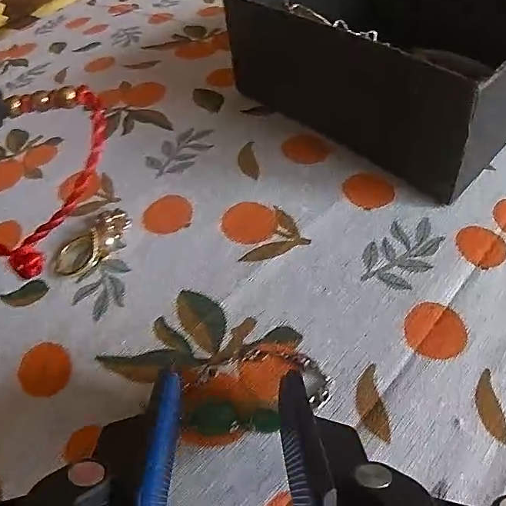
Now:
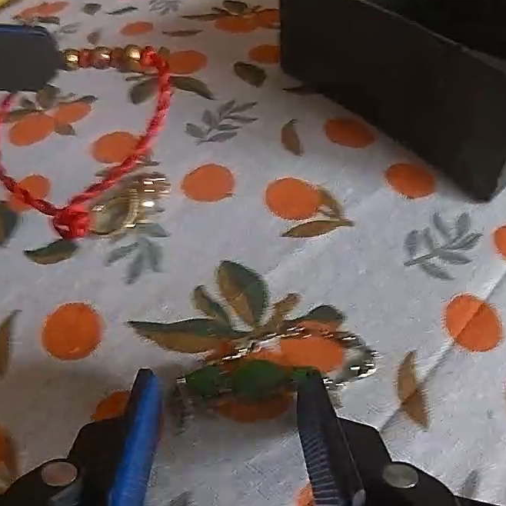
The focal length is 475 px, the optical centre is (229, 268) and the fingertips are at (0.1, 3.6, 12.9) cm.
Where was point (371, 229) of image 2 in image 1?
[328, 245]
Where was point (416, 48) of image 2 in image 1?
[358, 58]
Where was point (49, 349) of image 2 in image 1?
[25, 388]
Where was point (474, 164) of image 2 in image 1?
[428, 168]
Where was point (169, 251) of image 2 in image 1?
[131, 286]
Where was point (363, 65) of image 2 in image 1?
[311, 81]
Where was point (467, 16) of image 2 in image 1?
[420, 16]
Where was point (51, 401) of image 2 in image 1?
[29, 437]
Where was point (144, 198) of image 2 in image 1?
[106, 236]
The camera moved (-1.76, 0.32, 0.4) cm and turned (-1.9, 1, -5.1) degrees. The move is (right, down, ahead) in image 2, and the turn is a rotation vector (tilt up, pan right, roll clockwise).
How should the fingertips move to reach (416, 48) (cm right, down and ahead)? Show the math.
In image 1: (358, 58)
Lens distortion: too large to triangulate
Estimated depth ≈ 15.2 cm
Right of the camera ≈ 6.9 cm
Down from the camera ≈ -8.1 cm
From the fingertips = (right, down, depth) − fingertips = (6.9, -8.1, 15.2) − (0.1, 3.6, 12.9) = (6.8, -11.7, 2.3) cm
Between the fingers? no
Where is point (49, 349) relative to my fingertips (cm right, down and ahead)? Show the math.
In image 1: (25, 388)
Lens distortion: too large to triangulate
Estimated depth ≈ 14.3 cm
Right of the camera ≈ -5.8 cm
Down from the camera ≈ 2.6 cm
From the fingertips = (right, down, depth) − fingertips = (-5.8, 2.6, 14.3) − (0.1, 3.6, 12.9) = (-5.9, -1.0, 1.4) cm
Between the fingers? no
